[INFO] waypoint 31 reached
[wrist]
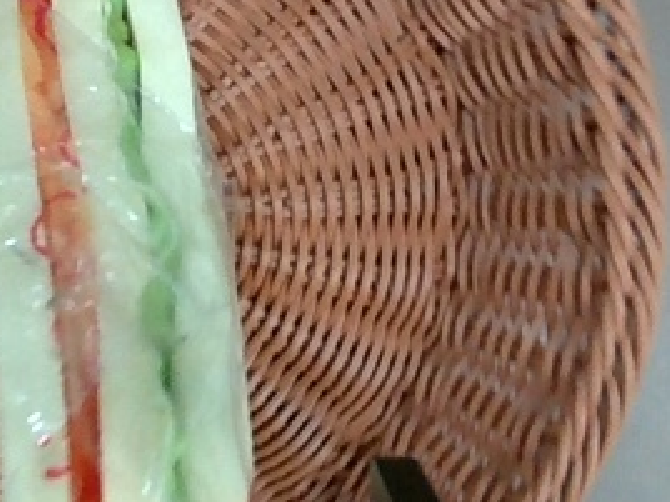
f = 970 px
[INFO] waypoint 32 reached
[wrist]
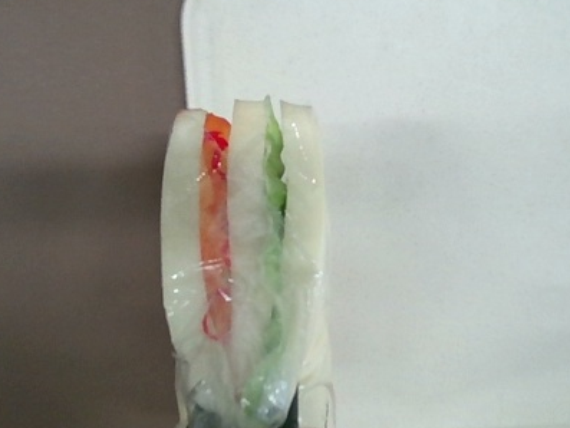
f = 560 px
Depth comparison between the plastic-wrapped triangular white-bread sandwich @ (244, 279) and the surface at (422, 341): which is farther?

The surface at (422, 341).

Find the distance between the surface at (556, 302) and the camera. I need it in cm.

28.9 cm.

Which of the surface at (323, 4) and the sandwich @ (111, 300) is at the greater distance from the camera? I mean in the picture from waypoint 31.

The surface at (323, 4).

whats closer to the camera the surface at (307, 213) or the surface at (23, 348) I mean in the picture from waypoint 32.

The surface at (307, 213).

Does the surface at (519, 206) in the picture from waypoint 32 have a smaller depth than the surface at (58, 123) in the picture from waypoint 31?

No.

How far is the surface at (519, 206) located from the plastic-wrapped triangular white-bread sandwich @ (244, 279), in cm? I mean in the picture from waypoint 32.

20.2 cm.

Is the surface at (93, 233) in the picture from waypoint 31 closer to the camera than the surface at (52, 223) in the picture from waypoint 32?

Yes.

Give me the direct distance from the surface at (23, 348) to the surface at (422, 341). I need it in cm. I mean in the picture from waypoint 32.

21.1 cm.

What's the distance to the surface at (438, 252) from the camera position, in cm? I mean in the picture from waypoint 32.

28.5 cm.

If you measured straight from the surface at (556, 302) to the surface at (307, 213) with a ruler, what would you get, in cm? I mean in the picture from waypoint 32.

21.5 cm.

